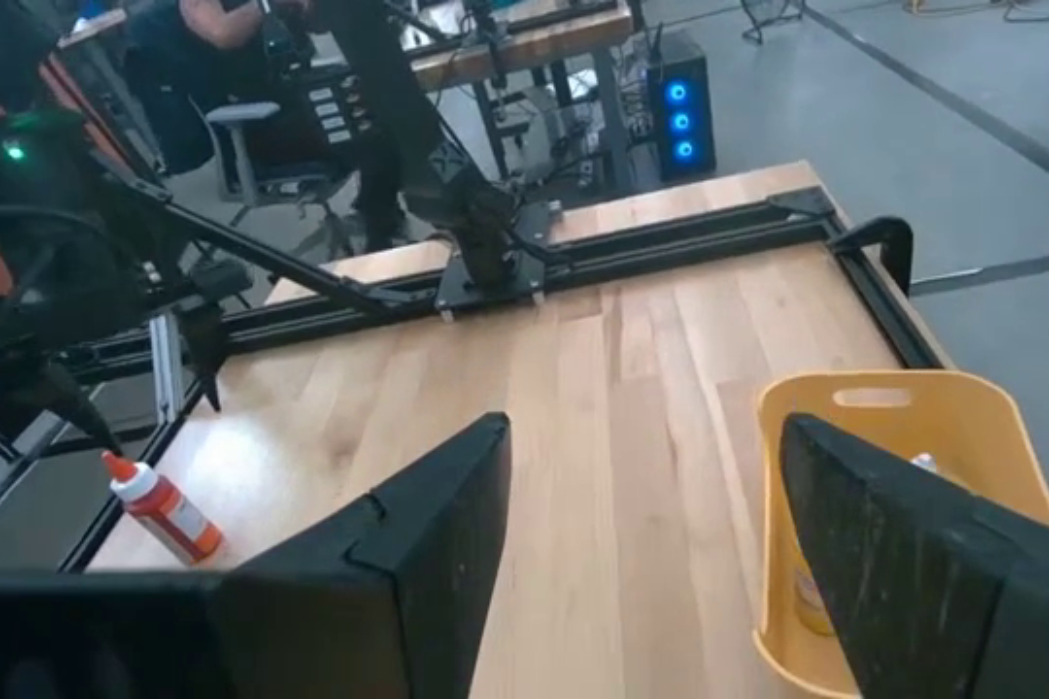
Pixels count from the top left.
Would pushing the workstation @ column 638, row 309 to the right, as seen from the camera, move it toward the bottle @ column 158, row 505?
no

After a 180-degree roll of the camera about its lens axis, is the workstation @ column 638, row 309 pictured to the right or left of the bottle @ column 158, row 505?
left

With y growing downward, would a filter keeping objects whose y is greater than the y of the workstation @ column 638, row 309 keep the bottle @ column 158, row 505?
yes

Reading the picture as a north-up map, is the bottle @ column 158, row 505 further north than the workstation @ column 638, row 309?
no

